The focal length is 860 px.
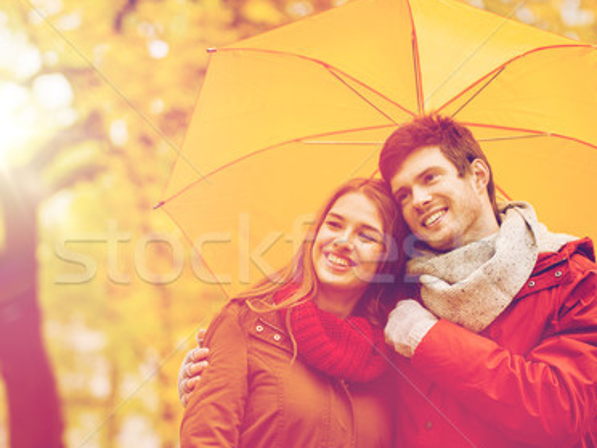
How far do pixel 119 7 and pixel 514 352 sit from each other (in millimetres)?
5088

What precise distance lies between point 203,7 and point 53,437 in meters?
4.38

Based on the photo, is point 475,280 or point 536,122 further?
point 536,122

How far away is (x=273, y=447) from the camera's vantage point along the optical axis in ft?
8.44

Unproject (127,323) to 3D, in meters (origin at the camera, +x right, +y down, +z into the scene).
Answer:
(-3.31, 1.93, 16.51)

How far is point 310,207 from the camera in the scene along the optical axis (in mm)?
3553

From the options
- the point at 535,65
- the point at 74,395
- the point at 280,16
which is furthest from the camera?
the point at 74,395

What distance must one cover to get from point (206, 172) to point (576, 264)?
1.50 m

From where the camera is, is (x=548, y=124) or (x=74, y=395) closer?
(x=548, y=124)

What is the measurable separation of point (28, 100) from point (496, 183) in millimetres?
5474

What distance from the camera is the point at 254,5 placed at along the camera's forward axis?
20.4ft

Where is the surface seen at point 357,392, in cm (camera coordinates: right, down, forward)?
(19, 55, 277)

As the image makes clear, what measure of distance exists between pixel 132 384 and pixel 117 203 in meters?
14.1

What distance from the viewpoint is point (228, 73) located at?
3391 mm

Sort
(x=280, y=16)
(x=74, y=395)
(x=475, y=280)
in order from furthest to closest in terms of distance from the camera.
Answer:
(x=74, y=395) → (x=280, y=16) → (x=475, y=280)

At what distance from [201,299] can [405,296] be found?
7449mm

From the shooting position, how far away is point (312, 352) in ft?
8.75

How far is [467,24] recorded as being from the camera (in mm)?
3042

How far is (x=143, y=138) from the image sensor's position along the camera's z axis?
305 inches

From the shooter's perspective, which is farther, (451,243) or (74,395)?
(74,395)

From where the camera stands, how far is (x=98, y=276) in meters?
14.6

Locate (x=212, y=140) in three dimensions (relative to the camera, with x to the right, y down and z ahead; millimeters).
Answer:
(-347, -336, 3471)

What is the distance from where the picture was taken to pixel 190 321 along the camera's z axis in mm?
11018
